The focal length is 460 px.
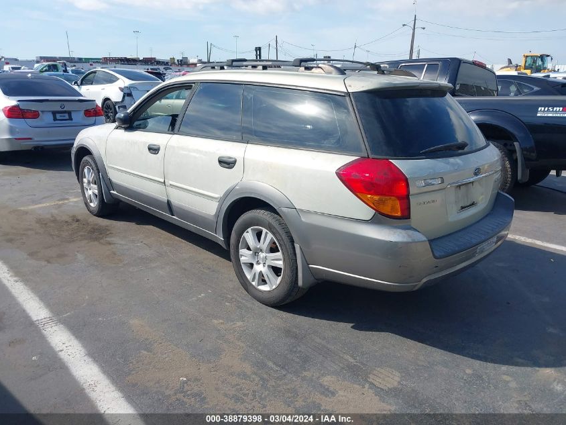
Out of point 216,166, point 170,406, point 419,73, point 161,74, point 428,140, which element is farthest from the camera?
point 161,74

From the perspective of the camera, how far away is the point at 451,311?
363 cm

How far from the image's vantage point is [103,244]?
16.1 feet

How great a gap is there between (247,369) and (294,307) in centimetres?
86

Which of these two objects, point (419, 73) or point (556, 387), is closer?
point (556, 387)

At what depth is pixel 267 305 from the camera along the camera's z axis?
3.63m

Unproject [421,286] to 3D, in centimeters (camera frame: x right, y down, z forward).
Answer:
(91, 48, 304)

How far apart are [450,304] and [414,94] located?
1689 millimetres

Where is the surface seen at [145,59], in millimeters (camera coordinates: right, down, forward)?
(-21986, -24392, 74047)

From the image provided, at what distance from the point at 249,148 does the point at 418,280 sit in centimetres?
161

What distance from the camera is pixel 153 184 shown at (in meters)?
4.64

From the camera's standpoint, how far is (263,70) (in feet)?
12.5

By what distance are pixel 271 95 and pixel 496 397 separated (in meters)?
2.57

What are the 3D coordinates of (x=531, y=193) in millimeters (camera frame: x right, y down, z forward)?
(3941, -298, 7366)

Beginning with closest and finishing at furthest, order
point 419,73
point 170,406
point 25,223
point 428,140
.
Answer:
point 170,406 < point 428,140 < point 25,223 < point 419,73

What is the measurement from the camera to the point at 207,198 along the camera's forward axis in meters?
4.00

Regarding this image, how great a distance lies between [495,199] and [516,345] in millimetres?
1281

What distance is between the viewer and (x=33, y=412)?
2.51 metres

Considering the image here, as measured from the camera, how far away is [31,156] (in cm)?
961

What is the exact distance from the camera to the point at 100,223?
558 cm

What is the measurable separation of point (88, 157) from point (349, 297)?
3.68m

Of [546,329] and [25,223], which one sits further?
[25,223]
